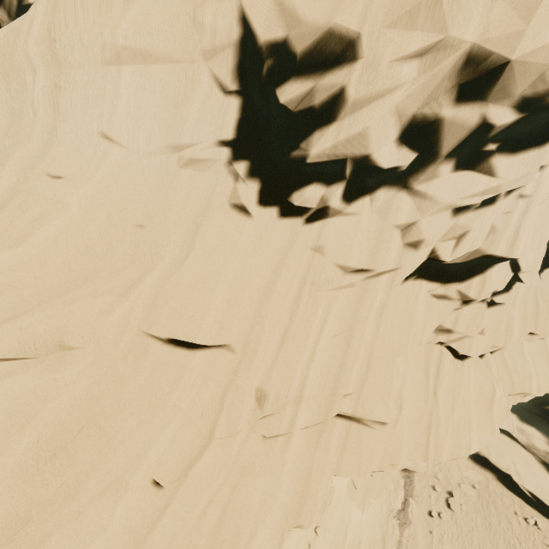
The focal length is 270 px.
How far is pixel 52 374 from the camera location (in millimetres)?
5238

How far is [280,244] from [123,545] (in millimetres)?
6848

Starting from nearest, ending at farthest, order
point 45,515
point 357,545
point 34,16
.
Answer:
point 45,515 < point 34,16 < point 357,545

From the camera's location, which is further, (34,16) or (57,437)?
(34,16)

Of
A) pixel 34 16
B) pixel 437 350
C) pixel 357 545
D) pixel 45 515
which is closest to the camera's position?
pixel 45 515

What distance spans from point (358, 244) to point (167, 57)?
21.8ft

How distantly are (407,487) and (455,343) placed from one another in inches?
651

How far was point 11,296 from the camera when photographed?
534cm

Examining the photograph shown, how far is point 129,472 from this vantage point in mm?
5438

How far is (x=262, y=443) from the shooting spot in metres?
6.84

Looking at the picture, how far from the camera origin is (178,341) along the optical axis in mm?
6918

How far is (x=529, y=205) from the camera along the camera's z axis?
7676 mm

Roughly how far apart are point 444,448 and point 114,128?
13.5 meters

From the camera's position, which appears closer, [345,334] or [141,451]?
[141,451]

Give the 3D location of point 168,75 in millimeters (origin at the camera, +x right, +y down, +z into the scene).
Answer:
(-2599, -4872, 6734)

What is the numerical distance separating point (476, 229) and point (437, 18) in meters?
4.84

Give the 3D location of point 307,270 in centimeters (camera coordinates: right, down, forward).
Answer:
(88, -10, 734)

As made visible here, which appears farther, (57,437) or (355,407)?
(355,407)

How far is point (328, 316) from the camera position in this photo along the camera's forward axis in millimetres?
7309

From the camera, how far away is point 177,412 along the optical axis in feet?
20.8

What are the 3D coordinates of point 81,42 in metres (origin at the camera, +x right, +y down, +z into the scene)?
(-4.27, -5.12, 6.06)

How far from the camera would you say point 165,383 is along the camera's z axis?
645cm

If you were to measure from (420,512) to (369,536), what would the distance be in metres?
4.19
